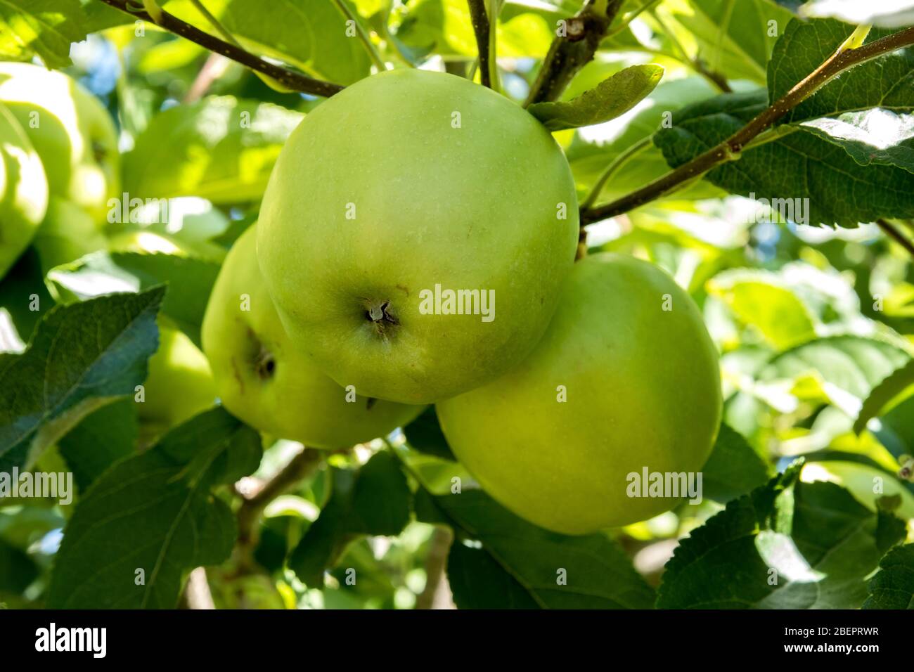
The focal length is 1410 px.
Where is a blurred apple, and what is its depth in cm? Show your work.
Pixel: (176, 380)
Opposite edges: (170, 427), (180, 330)
Apparent span = sqrt((180 - 170)**2 + (427 - 330)**2) = 98 px
Real span ~ 3.3 cm
Distance from the camera = focal length * real span / apparent span = 1410 * 3.3 / 98 = 47.5 cm
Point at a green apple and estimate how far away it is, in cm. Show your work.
Pixel: (416, 234)
Opposite edges: (375, 396), (457, 78)
Apparent span = sqrt((457 - 375)**2 + (396 - 78)**2) = 328 px
Real span ~ 7.4 cm
Distance from the camera = focal length * real span / apparent span = 1410 * 7.4 / 328 = 31.8 cm
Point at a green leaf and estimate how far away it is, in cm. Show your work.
Pixel: (777, 551)
Opposite edges: (664, 577), (898, 538)
Apparent span = sqrt((898 - 664)**2 + (577 - 538)**2) = 237 px
Real span ~ 6.4 cm
Distance from the camera = focal length * real span / apparent span = 1410 * 6.4 / 237 = 38.1 cm
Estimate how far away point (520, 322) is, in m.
0.32
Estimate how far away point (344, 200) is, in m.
0.31
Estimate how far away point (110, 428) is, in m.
0.45
